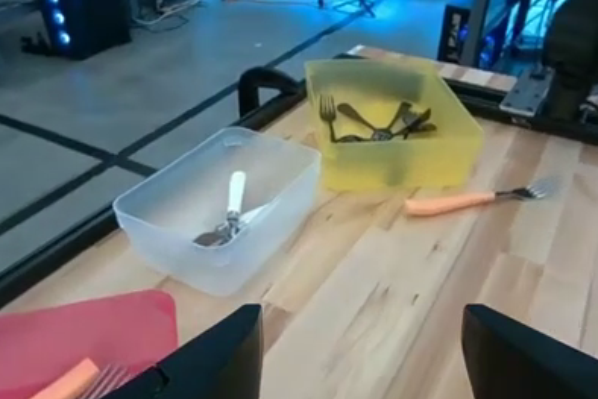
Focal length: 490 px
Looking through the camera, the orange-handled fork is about 53.5 cm away.
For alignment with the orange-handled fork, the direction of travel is right.
